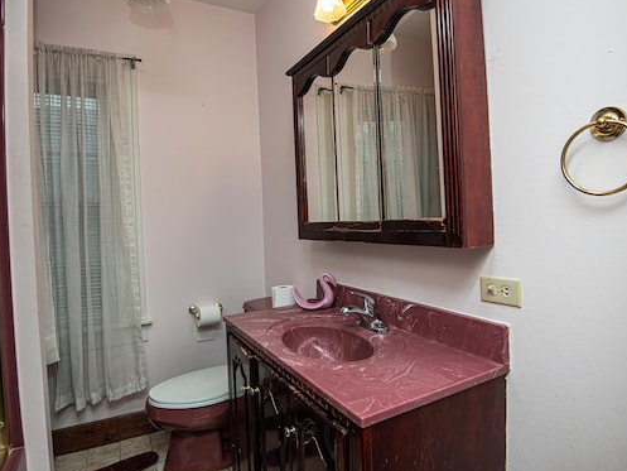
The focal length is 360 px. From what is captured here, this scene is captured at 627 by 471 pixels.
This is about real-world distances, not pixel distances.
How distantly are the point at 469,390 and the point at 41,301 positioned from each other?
5.02 ft

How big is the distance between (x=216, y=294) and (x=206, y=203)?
2.04 ft

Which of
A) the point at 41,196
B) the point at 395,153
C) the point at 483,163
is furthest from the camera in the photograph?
the point at 41,196

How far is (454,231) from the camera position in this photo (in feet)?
3.47

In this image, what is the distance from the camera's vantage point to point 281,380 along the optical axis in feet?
3.82

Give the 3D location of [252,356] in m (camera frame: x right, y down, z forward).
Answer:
(-0.24, 0.47, 1.41)

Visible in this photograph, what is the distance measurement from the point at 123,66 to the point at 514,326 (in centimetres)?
239

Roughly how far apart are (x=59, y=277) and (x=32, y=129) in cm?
99

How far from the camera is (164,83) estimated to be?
2269 mm

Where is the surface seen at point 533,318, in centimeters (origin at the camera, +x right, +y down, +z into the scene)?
(60, 23, 102)

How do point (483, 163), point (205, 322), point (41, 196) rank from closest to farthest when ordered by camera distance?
point (483, 163), point (41, 196), point (205, 322)

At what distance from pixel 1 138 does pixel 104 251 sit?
3.43 feet

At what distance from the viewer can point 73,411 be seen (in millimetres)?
2114

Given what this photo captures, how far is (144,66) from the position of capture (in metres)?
2.21

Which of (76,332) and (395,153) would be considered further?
(76,332)

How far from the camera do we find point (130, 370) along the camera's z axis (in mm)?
2169

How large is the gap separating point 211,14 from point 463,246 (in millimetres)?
2348

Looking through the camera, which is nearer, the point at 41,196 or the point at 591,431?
the point at 591,431

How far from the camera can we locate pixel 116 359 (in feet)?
6.97

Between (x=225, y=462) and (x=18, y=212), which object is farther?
(x=225, y=462)

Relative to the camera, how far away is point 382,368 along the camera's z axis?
1.07 meters

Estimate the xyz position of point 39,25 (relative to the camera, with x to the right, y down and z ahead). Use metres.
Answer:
(-1.55, -1.19, 1.95)

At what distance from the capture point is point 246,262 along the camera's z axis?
255 centimetres
